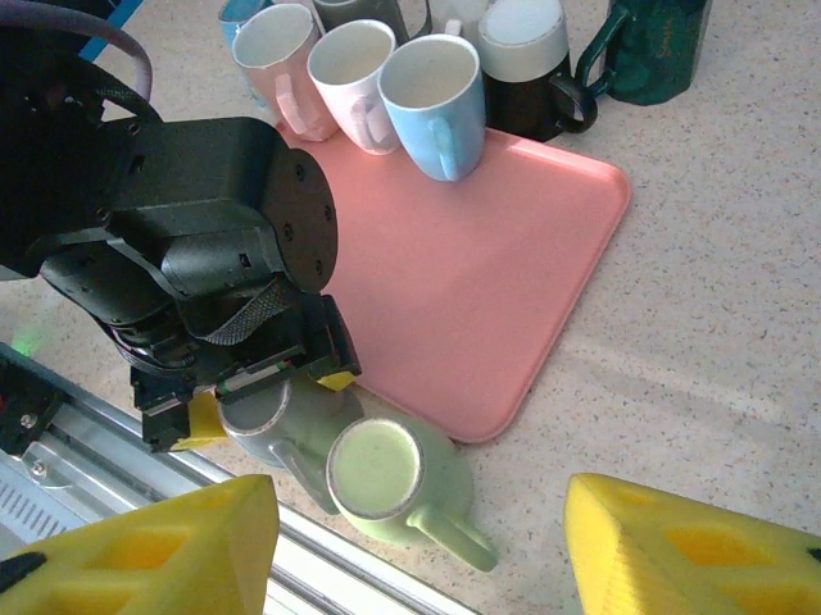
Question: Is the gripper currently to the right of the light green mug at column 385, row 474, so that it must move left? Answer yes or no.
Answer: yes

Question: fingertips to the light green mug at column 385, row 474, forward component along the gripper's pointing direction only, in centimeters? Tell me briefly.
Answer: 14.1 cm more.

Question: Work out how far left or right the pink tray at column 475, row 256 is from the claw. Give it in centimeters. Tell me briefly.
Answer: About 5.1 cm to the right.

Question: What's the camera's distance to the grey mug at column 276, row 417, in centimeters? Tell me briefly.
Answer: 30.7 cm from the camera.

Question: Left or right: which way must the jaws travel to line up with the grey mug at column 276, row 417? Answer in a sentence.
Answer: The answer is left.

